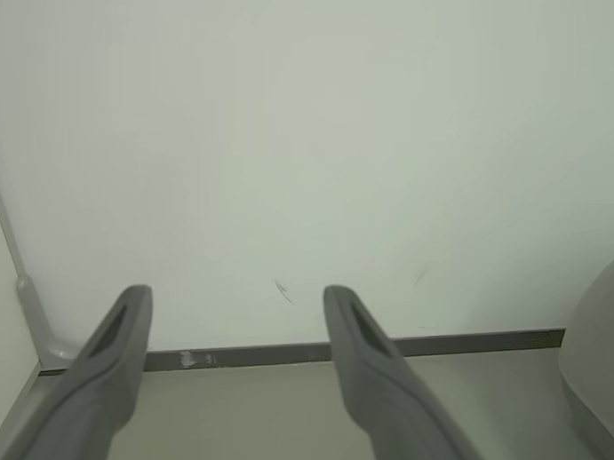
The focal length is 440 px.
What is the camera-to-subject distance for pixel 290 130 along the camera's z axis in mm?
710

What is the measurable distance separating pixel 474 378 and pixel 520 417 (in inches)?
4.05

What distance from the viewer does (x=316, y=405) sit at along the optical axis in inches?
31.17

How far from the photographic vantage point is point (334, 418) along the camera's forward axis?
76.6 centimetres

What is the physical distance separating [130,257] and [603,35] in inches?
33.30

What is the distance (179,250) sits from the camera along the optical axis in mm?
768

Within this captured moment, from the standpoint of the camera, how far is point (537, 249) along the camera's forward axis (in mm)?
858

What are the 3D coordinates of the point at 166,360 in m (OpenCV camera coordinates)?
(-0.284, 0.267, 0.854)

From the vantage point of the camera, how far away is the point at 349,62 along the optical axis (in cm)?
68.1

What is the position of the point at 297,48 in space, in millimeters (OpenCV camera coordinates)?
(-15, -274, 663)

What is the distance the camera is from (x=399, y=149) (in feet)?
2.445

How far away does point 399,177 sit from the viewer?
2.509ft

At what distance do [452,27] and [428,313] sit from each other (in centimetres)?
51.1

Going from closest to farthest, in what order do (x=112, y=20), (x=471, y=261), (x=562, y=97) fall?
(x=112, y=20)
(x=562, y=97)
(x=471, y=261)

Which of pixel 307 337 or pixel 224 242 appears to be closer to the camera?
pixel 224 242

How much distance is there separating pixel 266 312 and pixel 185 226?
23.2 centimetres

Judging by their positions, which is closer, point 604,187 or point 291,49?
point 291,49

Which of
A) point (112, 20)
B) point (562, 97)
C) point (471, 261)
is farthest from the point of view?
point (471, 261)

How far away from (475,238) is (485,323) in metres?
0.198

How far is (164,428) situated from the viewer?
28.68 inches

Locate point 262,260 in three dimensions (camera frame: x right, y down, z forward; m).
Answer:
(-0.082, 0.057, 0.798)

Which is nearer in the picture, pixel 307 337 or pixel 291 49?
pixel 291 49

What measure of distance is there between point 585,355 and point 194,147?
2.165 feet
